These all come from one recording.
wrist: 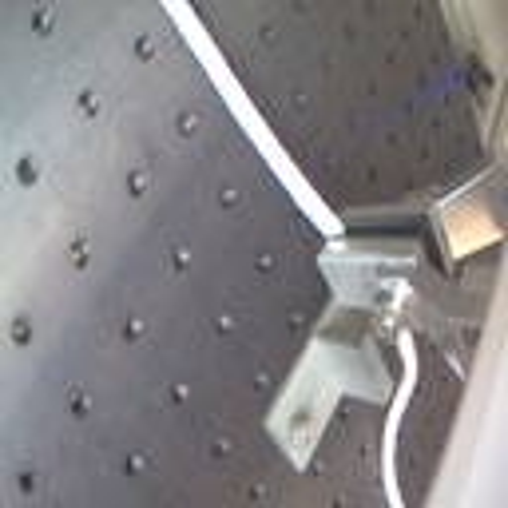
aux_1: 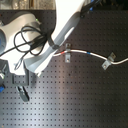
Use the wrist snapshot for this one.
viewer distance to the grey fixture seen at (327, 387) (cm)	17
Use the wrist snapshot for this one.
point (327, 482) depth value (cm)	18
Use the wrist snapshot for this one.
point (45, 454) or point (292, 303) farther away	point (292, 303)
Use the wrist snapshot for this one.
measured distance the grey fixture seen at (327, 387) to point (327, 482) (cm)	4
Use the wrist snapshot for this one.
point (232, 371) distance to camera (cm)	15
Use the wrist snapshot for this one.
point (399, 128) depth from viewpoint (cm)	21
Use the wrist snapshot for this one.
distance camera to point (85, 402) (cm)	11
